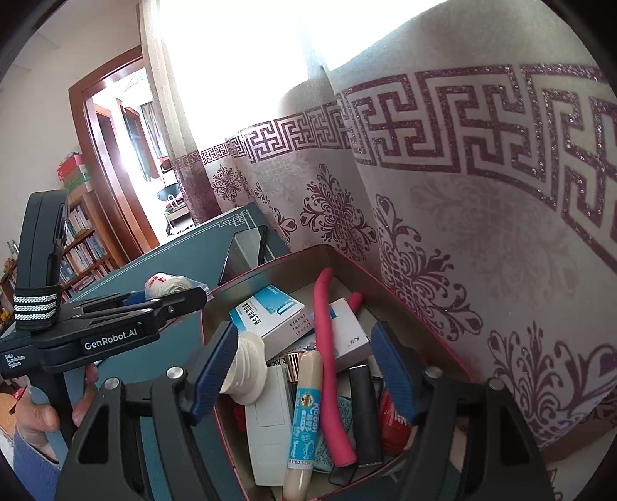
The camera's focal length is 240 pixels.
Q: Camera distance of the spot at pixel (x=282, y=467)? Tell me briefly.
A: Roughly 12.4 centimetres from the viewpoint.
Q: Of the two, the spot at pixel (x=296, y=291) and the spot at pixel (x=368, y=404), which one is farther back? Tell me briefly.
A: The spot at pixel (x=296, y=291), I'd say.
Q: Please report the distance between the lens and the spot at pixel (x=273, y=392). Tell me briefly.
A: Close to 16.9 centimetres.
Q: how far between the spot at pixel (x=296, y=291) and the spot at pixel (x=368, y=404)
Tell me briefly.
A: Roughly 19.7 centimetres.
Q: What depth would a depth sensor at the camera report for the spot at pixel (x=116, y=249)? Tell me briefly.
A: Maybe 145.7 centimetres.
